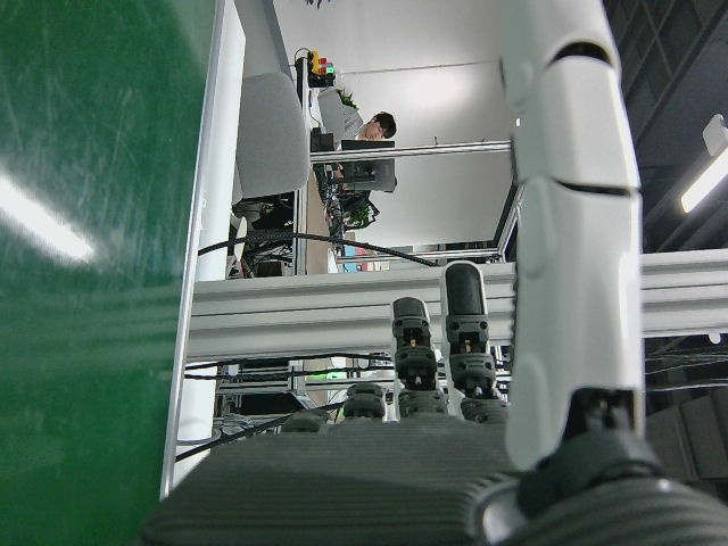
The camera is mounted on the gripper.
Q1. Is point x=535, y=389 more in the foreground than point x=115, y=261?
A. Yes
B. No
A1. A

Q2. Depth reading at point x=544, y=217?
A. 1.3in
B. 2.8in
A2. B

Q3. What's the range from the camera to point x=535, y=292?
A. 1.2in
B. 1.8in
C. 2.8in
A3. C

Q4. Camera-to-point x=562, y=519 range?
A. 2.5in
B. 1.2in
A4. A

